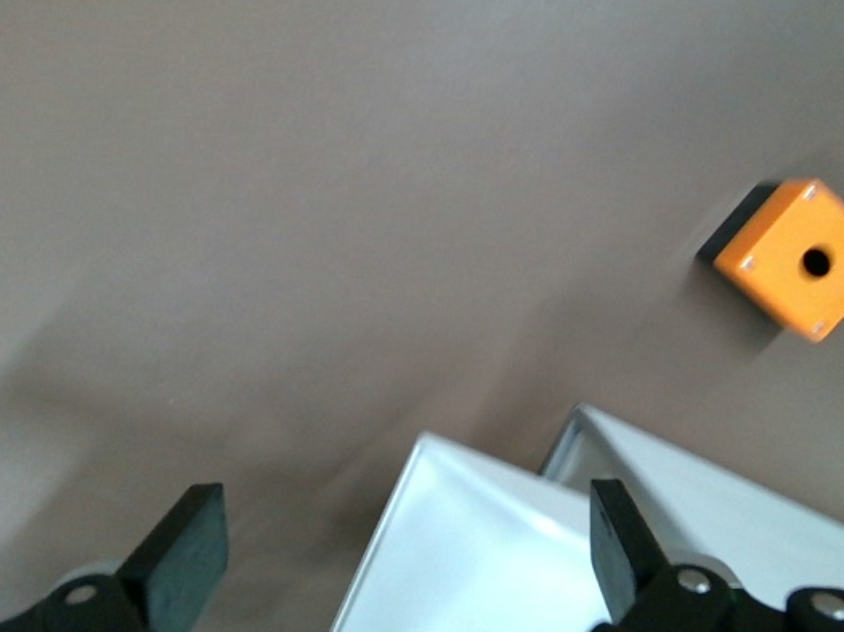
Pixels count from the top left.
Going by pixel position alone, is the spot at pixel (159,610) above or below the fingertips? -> Below.
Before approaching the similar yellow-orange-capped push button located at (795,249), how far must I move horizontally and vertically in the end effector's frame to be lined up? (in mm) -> Right 233 millimeters and up 44 millimeters.
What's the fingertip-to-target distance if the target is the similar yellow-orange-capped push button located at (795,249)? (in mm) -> 332 millimeters.
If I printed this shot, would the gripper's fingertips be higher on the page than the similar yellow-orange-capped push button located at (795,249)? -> No.
